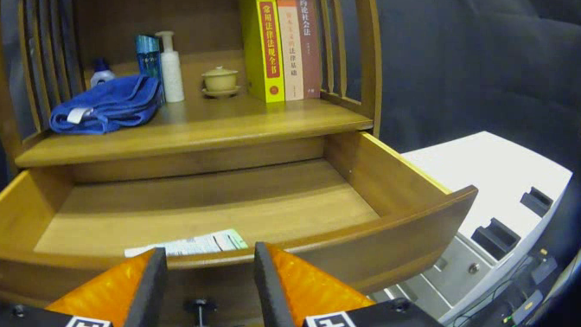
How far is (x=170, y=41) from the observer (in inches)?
21.52

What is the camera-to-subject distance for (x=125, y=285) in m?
0.096

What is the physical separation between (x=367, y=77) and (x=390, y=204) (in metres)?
0.208

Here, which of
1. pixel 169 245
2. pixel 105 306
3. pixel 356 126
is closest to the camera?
pixel 105 306

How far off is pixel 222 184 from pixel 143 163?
0.149m

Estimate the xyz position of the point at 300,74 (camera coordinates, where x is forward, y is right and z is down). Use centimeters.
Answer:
(54.6, 2.7, -20.1)

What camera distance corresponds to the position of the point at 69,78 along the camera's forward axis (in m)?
0.465

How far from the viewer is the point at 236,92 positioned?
0.615 metres

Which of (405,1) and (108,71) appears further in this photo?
(405,1)

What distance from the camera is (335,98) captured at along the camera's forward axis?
52.5 cm

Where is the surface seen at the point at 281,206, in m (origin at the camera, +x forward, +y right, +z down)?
(0.416, -0.011, 0.072)

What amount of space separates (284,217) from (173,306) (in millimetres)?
231

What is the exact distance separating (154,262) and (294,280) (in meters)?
0.067

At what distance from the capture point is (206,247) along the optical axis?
1.062 ft

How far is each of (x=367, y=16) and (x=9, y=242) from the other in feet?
1.988

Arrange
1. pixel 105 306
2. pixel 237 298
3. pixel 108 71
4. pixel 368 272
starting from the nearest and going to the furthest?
pixel 105 306 < pixel 237 298 < pixel 368 272 < pixel 108 71

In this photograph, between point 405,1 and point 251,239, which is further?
point 405,1

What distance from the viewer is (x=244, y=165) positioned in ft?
1.676

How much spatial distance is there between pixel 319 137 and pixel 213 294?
15.75 inches

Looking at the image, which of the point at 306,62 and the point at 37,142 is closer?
the point at 37,142

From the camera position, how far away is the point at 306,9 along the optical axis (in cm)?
49.2

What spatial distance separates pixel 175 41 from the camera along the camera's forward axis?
57.5 centimetres

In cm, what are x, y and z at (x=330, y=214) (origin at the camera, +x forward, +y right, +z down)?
(40.3, 6.1, 8.3)
